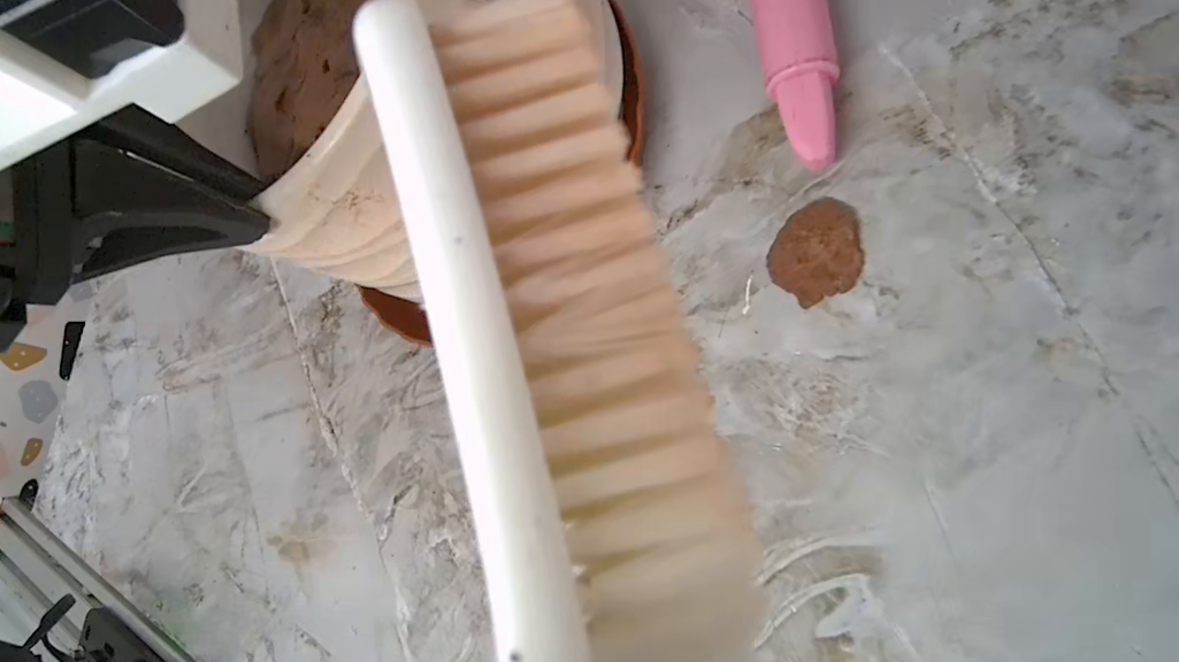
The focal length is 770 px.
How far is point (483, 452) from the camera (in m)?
0.085
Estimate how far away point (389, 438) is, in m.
0.471
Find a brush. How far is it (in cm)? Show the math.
Position in the image: (611, 514)
Endpoints: (472, 516), (735, 477)
Span in pixels = √((735 - 472)² + (516 - 477)²) = 266 px
Physical span ≈ 3.2 cm
Depth = focal length × physical span / span in pixels = 770 × 3.2 / 266 = 9.3 cm
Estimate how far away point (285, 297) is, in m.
0.554
